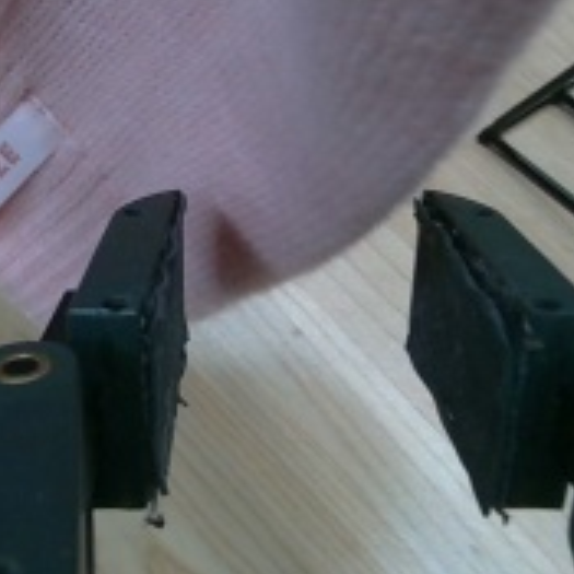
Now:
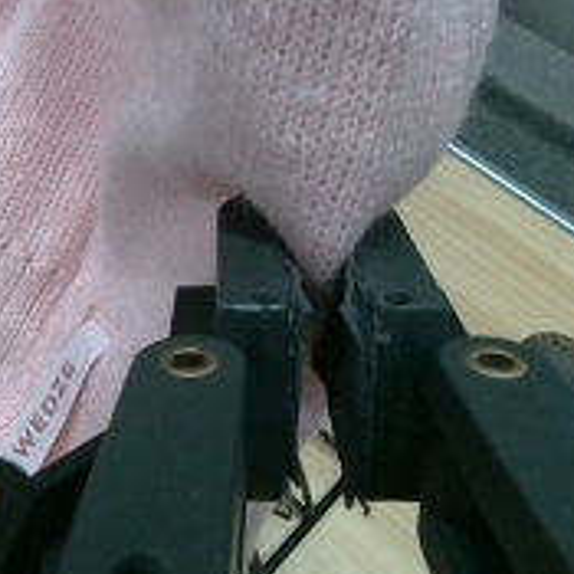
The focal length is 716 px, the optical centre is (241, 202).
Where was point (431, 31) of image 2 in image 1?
moved
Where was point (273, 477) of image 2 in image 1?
on the gripper
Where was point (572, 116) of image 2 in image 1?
out of view
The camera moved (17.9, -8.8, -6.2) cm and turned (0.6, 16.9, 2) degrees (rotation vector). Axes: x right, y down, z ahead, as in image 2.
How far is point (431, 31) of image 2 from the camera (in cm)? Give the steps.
Match in image 1: it moved, so can't triangulate
Estimated depth ≈ 7.8 cm
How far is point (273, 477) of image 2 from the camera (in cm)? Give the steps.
Match in image 1: it moves with the camera, so can't triangulate
Estimated depth ≈ 7.8 cm
